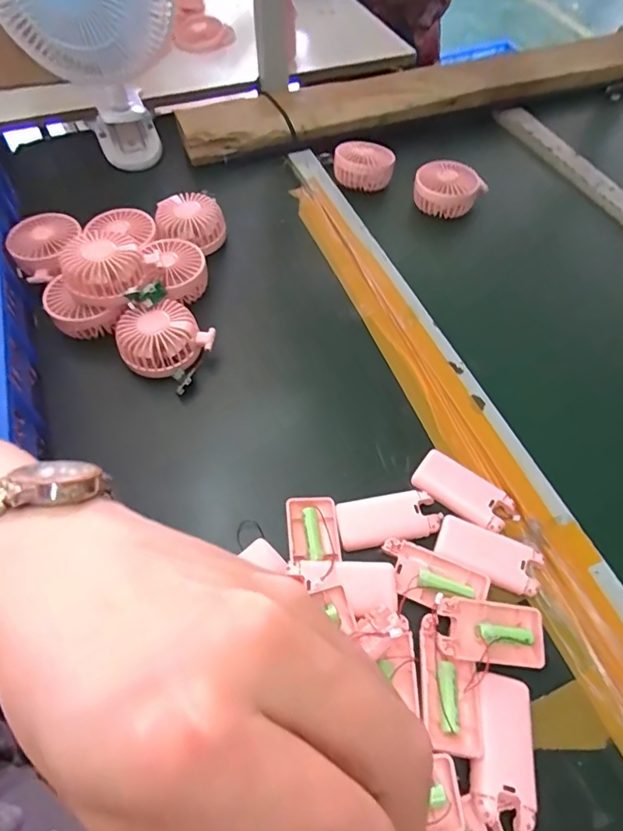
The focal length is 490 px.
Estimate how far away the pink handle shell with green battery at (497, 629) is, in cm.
40.4
